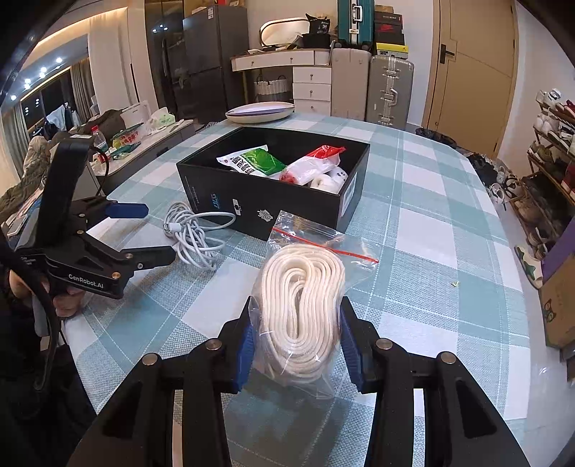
What depth does the camera see the red-topped white plastic bag at pixel <316, 165> at?
19.5cm
Determine the distance from the bench at pixel <431, 252> to the spot at <324, 183>.
13.7cm
Where along the depth axis is the bench at pixel <431, 252>, counting from the camera?
20.7cm
If you measured straight from the green-and-white snack packet at pixel <257, 162> to the red-topped white plastic bag at pixel <316, 165> with a ruler, what would you get?
7.7cm
which one closer to camera, the black cardboard box at pixel <266, 208> or the green-and-white snack packet at pixel <257, 162>?
the black cardboard box
Now find how far the black cardboard box at pixel <266, 208> is from the spot at <195, 295>.
9.9cm
Give me the range from the camera to the spot at <195, 295>.
17.8cm
